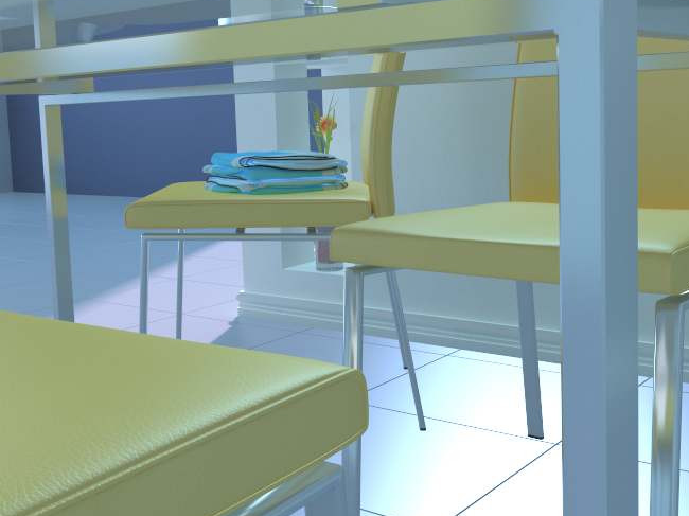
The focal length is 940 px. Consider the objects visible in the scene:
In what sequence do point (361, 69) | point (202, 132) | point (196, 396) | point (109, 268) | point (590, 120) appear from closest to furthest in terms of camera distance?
point (590, 120) < point (196, 396) < point (361, 69) < point (109, 268) < point (202, 132)

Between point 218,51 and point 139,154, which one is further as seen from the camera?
point 139,154

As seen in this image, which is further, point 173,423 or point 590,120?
point 173,423

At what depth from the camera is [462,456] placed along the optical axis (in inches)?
55.5

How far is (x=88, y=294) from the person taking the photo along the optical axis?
2716 mm

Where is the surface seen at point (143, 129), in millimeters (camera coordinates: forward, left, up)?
(5693, 1238, 790)

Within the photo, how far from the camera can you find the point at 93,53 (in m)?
0.45

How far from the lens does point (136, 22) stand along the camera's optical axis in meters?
0.61

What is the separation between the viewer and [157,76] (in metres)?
5.55

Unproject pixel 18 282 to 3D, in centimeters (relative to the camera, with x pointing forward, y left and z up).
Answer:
(294, 104, -8)

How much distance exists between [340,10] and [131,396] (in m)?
0.21

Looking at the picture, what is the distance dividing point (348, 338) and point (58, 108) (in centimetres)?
70

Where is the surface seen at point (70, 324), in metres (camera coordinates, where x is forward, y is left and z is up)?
(0.62, 0.18, -0.05)

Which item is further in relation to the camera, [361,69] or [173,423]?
[361,69]

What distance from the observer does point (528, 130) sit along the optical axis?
133 cm

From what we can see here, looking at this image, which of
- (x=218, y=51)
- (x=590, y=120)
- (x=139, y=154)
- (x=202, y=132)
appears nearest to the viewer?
(x=590, y=120)

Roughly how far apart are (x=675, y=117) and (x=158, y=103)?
4.69 m

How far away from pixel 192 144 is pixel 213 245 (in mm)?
1980

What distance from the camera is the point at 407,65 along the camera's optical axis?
1987mm

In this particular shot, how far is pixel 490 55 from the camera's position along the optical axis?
1.87m

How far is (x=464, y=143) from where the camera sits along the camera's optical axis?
1.94m

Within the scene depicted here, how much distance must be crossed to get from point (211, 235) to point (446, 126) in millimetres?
691

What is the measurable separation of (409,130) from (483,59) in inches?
8.9
